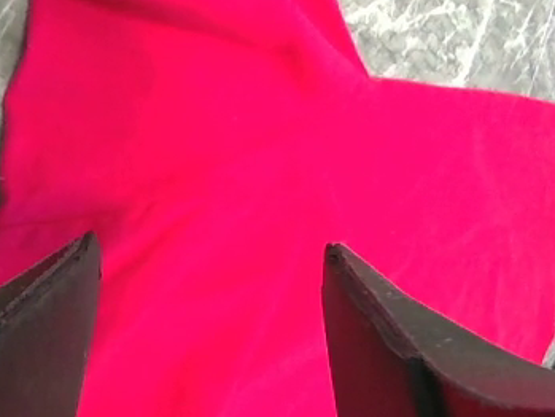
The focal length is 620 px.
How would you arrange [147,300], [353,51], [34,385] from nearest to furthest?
[34,385]
[147,300]
[353,51]

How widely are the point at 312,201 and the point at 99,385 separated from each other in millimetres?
137

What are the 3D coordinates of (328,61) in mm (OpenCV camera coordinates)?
(23, -68, 289)

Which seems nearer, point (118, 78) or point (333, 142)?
point (118, 78)

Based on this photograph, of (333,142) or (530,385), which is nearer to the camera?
(530,385)

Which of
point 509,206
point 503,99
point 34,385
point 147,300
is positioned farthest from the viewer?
point 509,206

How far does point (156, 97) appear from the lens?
231mm

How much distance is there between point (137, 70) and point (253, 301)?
0.422ft

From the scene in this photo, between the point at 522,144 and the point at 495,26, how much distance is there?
4.52 inches

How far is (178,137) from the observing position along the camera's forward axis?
9.58 inches

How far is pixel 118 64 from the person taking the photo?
0.216 meters

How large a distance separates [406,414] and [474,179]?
396 millimetres

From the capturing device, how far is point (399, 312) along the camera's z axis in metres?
0.102

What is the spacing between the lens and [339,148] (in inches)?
12.85

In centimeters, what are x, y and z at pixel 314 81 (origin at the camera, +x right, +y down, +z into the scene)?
(1.7, -5.9, 29.0)

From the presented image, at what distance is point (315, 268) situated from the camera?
0.333 meters

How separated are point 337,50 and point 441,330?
0.729 feet

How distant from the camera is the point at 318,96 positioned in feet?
0.977

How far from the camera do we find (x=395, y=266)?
400mm

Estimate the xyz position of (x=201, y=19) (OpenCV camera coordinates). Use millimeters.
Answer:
(-29, -71, 229)

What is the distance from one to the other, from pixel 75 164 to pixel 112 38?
46 millimetres

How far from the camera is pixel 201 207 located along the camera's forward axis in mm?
260
